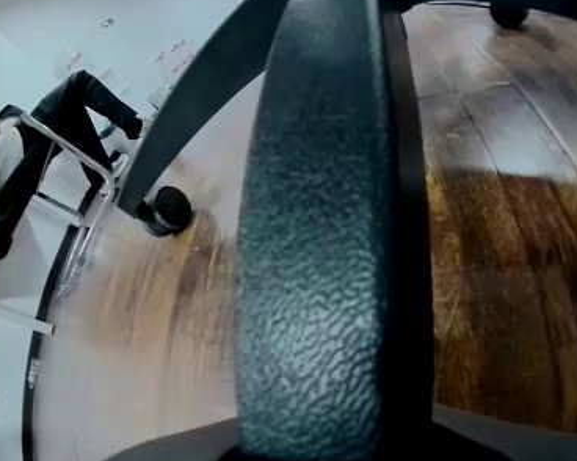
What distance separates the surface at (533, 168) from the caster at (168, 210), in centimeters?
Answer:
about 40.0 centimeters
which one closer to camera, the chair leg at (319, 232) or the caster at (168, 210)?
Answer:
the chair leg
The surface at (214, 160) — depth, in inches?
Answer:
about 16.3 inches
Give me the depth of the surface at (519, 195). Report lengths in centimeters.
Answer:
about 11.4 centimeters
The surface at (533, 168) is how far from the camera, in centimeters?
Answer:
about 11.5 centimeters
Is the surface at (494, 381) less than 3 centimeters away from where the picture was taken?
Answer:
no
